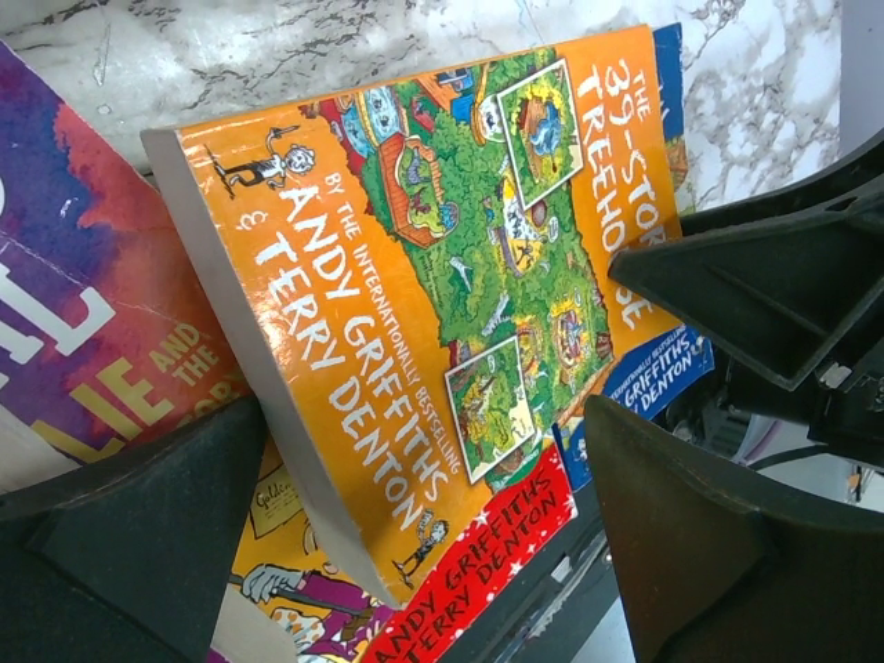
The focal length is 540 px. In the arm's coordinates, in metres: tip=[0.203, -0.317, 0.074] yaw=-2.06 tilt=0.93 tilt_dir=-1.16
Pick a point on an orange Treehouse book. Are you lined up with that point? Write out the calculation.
Orange Treehouse book: at (401, 242)
Spot straight below the gripper: (412, 402)
Error right in the image ≈ -0.002 m
Error up in the image ≈ 0.044 m
Image right, in the arm's axes = (cos(yaw), sin(yaw)) = (cos(-2.06), sin(-2.06)) = (-0.470, -0.883)
Image up, in the arm's axes = (-sin(yaw), cos(yaw)) = (0.883, -0.470)
Move = error right · image right + error up · image up = -0.002 · (-0.470, -0.883) + 0.044 · (0.883, -0.470) = (0.040, -0.019) m
Target = tip + move = (0.203, -0.317) + (0.040, -0.019) = (0.243, -0.336) m
Distance to move = √(0.040² + (-0.019)²) = 0.044 m
Lined up (within 0.02 m)? 0.044 ≥ 0.02, so no
